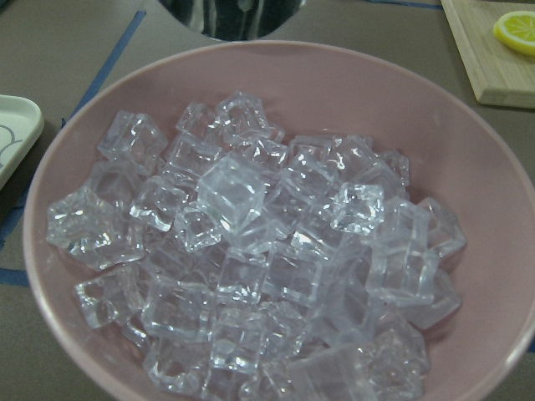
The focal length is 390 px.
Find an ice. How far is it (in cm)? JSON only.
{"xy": [135, 139], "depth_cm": 19.2}
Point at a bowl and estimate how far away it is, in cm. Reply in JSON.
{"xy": [316, 88], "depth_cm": 23.2}
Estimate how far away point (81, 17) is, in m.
0.415
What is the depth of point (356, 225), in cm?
18.8
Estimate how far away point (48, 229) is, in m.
0.148
